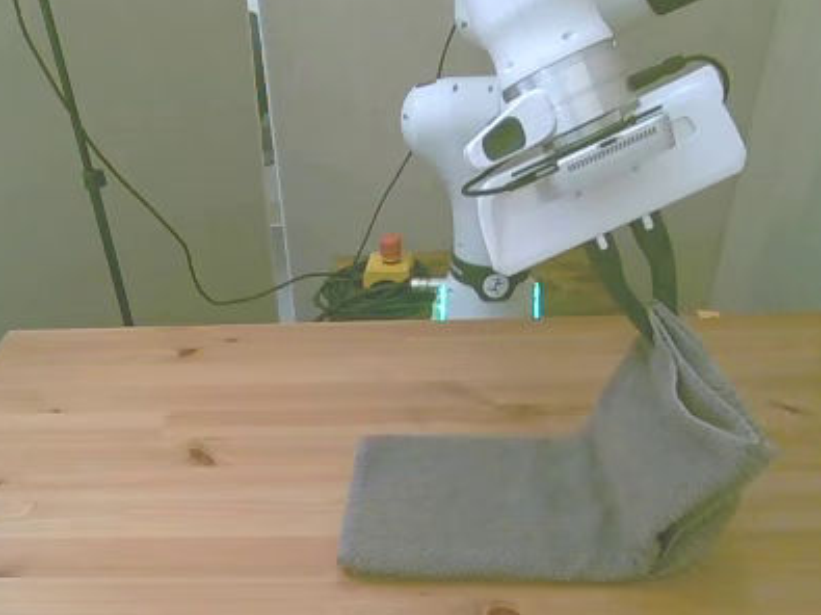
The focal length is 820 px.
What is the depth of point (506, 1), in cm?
55.3
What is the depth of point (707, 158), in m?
0.590
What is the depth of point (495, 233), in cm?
61.1
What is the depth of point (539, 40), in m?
0.558
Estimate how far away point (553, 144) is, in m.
0.594
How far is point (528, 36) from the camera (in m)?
0.559
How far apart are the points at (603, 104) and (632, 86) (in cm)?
4.9
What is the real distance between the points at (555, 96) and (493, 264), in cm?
12.6
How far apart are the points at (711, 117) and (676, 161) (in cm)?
3.7
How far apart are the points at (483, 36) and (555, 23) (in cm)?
5.4
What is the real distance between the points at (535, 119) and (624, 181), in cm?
8.4
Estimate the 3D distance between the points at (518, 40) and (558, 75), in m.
0.037
